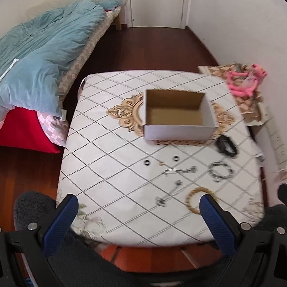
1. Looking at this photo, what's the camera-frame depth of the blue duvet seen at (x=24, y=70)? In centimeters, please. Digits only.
34.6
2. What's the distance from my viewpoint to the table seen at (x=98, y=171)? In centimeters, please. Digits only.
34.5
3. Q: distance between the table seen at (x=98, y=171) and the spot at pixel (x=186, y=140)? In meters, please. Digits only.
0.241
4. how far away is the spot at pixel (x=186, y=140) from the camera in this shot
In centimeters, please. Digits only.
38.4
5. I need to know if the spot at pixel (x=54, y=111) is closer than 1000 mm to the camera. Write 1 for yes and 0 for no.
1
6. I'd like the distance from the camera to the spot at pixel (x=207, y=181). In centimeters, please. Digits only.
33.3
